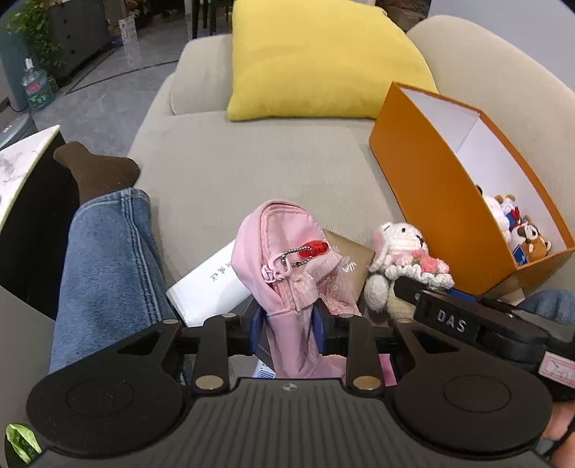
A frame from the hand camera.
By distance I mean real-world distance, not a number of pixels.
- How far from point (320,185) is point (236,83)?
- ~24.3 cm
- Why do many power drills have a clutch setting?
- The clutch limits the turning force so that screws are not overdriven or stripped.
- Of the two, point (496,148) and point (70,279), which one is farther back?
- Point (496,148)
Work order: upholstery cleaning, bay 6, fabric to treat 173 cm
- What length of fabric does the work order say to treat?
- 173 cm
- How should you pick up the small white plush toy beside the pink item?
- Close your gripper gently around its body and lift it slowly, so you don't pull at its stitching or drag nearby items along.
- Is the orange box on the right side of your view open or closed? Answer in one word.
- Open
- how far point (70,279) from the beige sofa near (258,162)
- ~28.4 cm
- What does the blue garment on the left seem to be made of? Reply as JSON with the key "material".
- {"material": "denim"}
